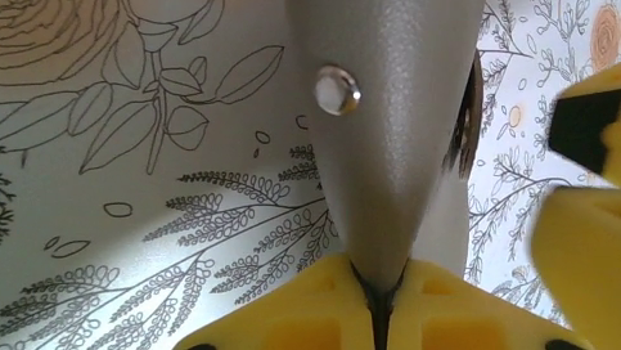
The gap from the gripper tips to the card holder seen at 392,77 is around 4.8cm.
